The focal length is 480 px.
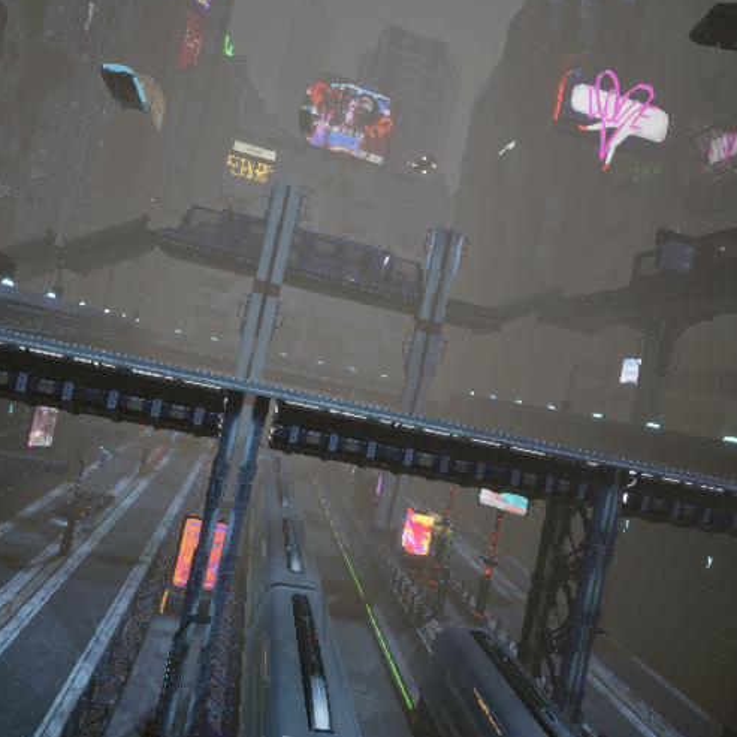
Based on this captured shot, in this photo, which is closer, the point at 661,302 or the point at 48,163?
the point at 661,302

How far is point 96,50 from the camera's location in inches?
2159

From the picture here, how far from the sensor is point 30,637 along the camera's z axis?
1854 centimetres

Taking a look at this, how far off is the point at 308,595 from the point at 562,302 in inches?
1490

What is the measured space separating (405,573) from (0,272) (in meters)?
32.4

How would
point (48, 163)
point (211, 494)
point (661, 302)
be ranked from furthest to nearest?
1. point (48, 163)
2. point (661, 302)
3. point (211, 494)

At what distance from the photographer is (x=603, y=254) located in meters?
66.7

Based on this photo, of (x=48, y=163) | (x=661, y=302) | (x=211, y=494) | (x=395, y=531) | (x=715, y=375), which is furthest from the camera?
(x=48, y=163)

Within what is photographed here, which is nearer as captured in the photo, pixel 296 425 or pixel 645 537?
pixel 296 425

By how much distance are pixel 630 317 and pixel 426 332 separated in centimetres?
1753

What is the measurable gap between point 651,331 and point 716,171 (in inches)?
979

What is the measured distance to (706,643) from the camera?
27382 millimetres

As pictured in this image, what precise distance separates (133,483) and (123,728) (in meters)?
27.6

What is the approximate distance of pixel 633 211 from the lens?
207 feet

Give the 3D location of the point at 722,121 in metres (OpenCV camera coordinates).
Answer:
(36.91, -25.94, 53.35)

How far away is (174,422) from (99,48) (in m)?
63.8

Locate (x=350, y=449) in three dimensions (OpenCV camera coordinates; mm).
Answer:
(-672, 2732, 16210)

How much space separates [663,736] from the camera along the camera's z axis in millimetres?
23365

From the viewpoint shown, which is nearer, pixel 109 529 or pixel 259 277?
pixel 109 529

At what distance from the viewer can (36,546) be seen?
84.3ft

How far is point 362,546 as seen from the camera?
39.8 metres

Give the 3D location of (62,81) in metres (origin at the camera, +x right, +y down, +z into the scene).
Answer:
(-36.67, -34.24, 53.96)

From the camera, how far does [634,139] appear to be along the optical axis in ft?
193
